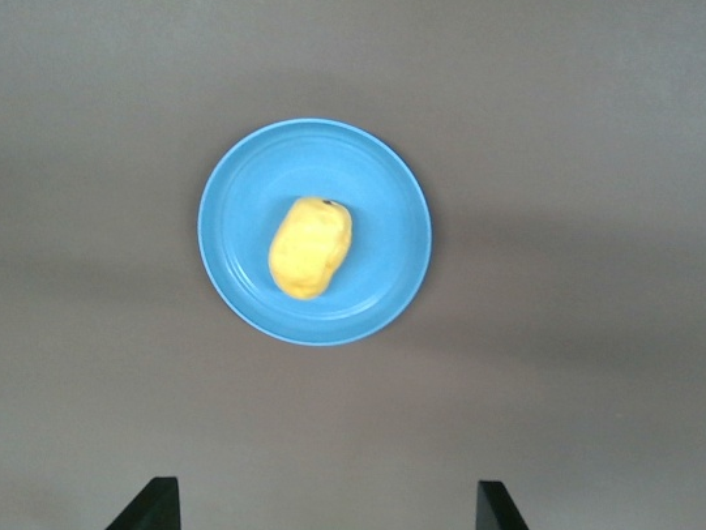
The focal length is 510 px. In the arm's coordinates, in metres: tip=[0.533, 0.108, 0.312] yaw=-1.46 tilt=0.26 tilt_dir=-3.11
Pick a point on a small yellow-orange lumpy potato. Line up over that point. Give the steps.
Small yellow-orange lumpy potato: pixel (312, 242)
Going straight down, the gripper lands at: (357, 247)
Error right in the image ≈ -0.034 m
Error up in the image ≈ 0.017 m
Image right, in the arm's axes = (cos(yaw), sin(yaw)) = (cos(-1.46), sin(-1.46)) = (0.111, -0.994)
Image up, in the arm's axes = (-sin(yaw), cos(yaw)) = (0.994, 0.111)
Move = error right * image right + error up * image up = -0.034 * (0.111, -0.994) + 0.017 * (0.994, 0.111) = (0.013, 0.036) m
Goal = tip + move = (0.533, 0.108) + (0.013, 0.036) = (0.546, 0.144) m
Length of the move = sqrt(0.013^2 + 0.036^2) = 0.038 m
Lined up to begin with (within 0.02 m)? 0.038 >= 0.02, so no
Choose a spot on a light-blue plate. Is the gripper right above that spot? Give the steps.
Light-blue plate: pixel (291, 159)
Going straight down, the gripper lands at: (357, 247)
Error right in the image ≈ -0.054 m
Error up in the image ≈ 0.076 m
Image right, in the arm's axes = (cos(yaw), sin(yaw)) = (cos(-1.46), sin(-1.46)) = (0.111, -0.994)
Image up, in the arm's axes = (-sin(yaw), cos(yaw)) = (0.994, 0.111)
Move = error right * image right + error up * image up = -0.054 * (0.111, -0.994) + 0.076 * (0.994, 0.111) = (0.070, 0.062) m
Goal = tip + move = (0.533, 0.108) + (0.070, 0.062) = (0.603, 0.170) m
Length of the move = sqrt(0.070^2 + 0.062^2) = 0.094 m
Lined up (within 0.02 m)? 0.094 >= 0.02, so no
